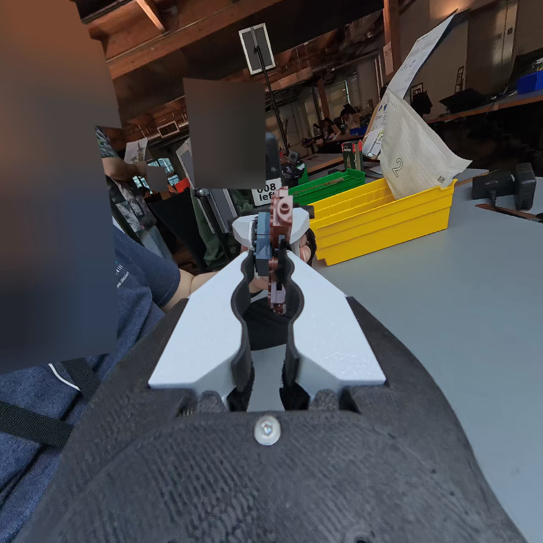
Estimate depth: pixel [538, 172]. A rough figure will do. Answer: Close to 181 centimetres.
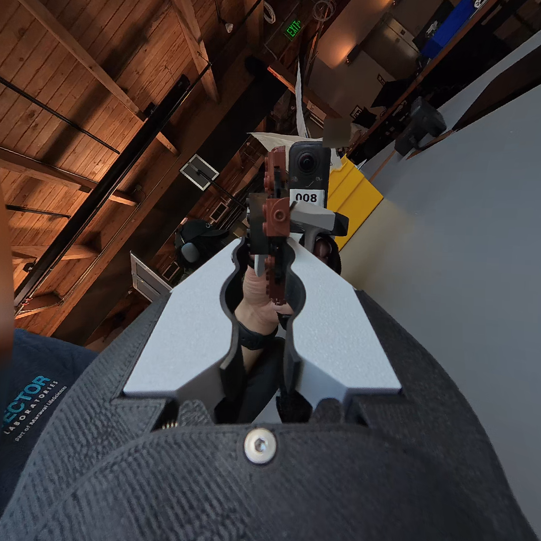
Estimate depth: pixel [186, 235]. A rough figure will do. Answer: Close to 118 centimetres.
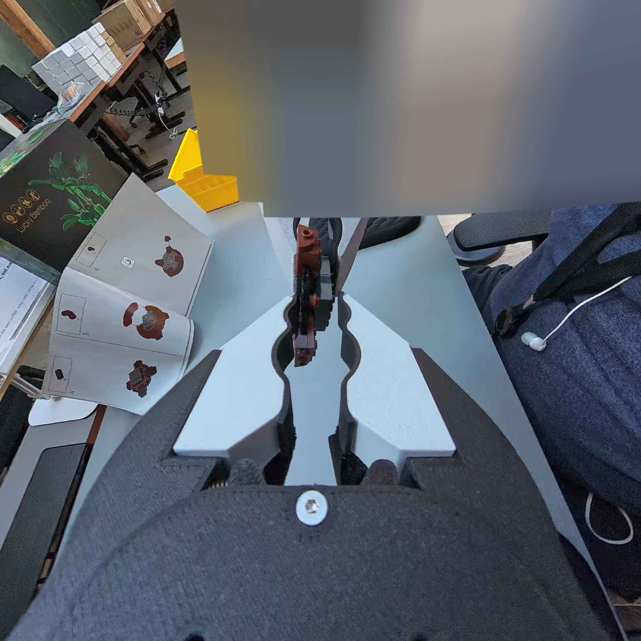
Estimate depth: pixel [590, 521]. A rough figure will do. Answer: Close to 29 centimetres.
